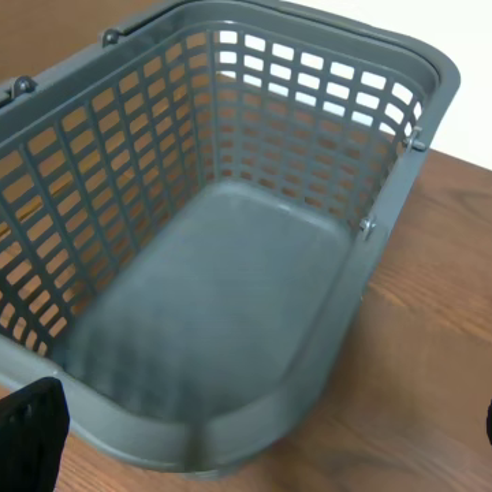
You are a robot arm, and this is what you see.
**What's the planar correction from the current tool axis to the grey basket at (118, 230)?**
0.177 metres to the left and 0.131 metres down

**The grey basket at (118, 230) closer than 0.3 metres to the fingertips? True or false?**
false

